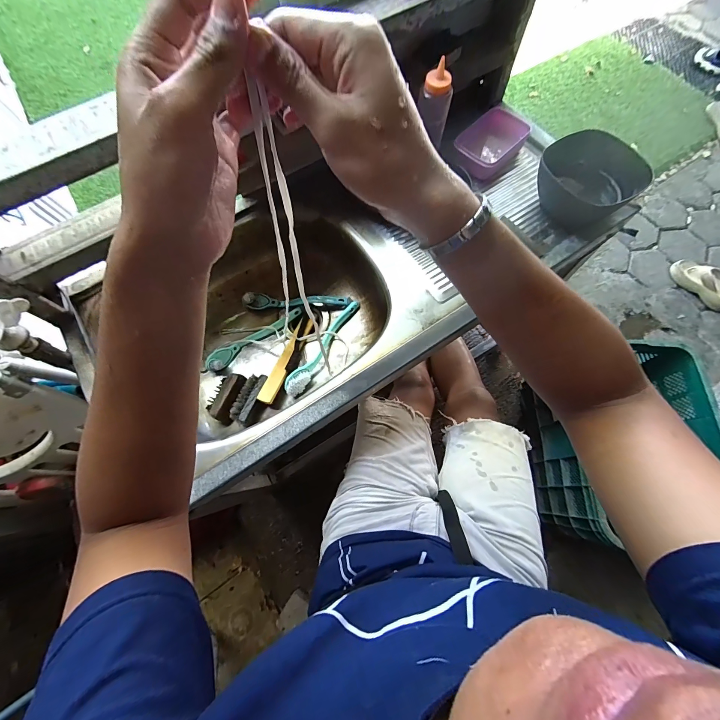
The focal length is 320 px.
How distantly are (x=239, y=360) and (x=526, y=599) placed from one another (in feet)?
2.002

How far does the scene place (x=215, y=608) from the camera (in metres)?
1.062

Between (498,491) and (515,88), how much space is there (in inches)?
83.13

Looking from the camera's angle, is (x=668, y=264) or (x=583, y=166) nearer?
(x=583, y=166)

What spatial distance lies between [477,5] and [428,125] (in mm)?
222

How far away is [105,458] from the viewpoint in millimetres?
241

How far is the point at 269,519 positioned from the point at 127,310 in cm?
102.0

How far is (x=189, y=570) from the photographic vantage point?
280 mm

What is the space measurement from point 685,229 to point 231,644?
2430 millimetres

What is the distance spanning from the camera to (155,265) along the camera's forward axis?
0.624 feet

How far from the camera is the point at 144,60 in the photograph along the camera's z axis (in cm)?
16.5

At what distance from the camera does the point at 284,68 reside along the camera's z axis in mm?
172

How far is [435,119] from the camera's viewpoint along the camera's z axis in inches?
22.57

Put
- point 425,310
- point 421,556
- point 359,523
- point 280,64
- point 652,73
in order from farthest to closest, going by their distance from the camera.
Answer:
point 652,73 > point 425,310 > point 359,523 > point 421,556 > point 280,64

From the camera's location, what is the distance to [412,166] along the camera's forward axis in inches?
7.48

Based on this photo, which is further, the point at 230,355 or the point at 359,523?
the point at 230,355

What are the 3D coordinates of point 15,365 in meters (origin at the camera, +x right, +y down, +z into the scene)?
(-0.694, 0.011, 0.646)

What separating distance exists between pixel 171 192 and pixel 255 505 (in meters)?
1.075

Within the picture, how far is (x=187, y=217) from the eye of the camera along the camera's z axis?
0.591 feet

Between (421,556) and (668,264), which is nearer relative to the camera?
(421,556)

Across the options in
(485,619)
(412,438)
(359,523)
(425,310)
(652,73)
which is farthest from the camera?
(652,73)

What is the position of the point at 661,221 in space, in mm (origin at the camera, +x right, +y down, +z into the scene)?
(1381, -634, 1471)

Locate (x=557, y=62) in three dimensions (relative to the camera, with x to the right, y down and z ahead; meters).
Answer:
(1.092, -1.647, 1.774)
